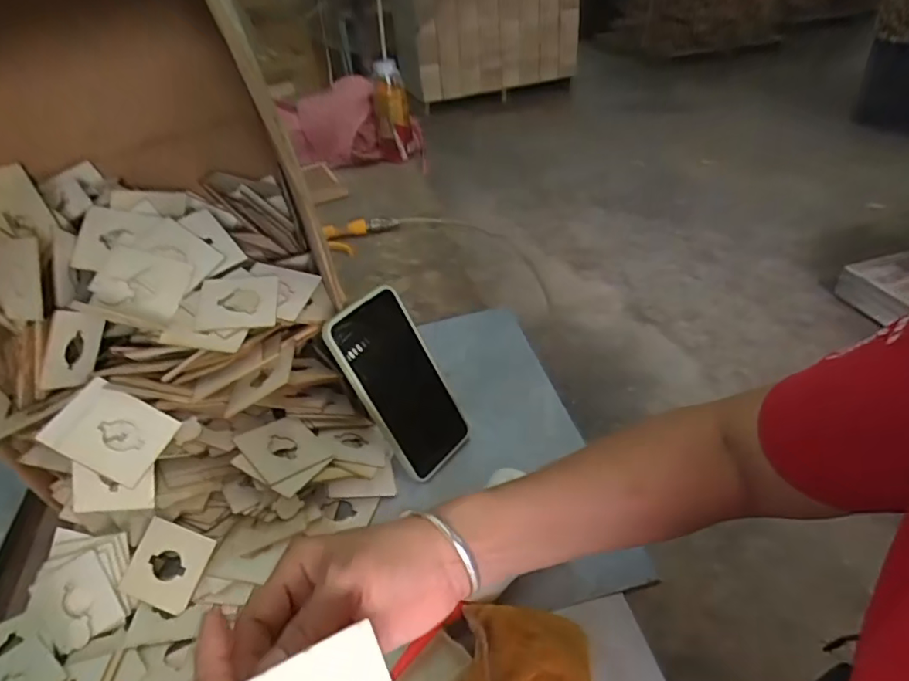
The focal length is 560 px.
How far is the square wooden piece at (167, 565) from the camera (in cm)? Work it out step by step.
Edges: (185, 527), (149, 606)
Actual span ≈ 7.1 cm
Span in pixels = √((185 - 149)² + (606 - 527)²) = 87 px
Depth = focal length · actual span / span in pixels = 560 · 7.1 / 87 = 45.7 cm
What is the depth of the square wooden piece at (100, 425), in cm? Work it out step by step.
Edges: (64, 406), (158, 457)
Actual span ≈ 8.3 cm
Span in pixels = √((158 - 64)² + (457 - 406)²) = 107 px
Depth = focal length · actual span / span in pixels = 560 · 8.3 / 107 = 43.4 cm
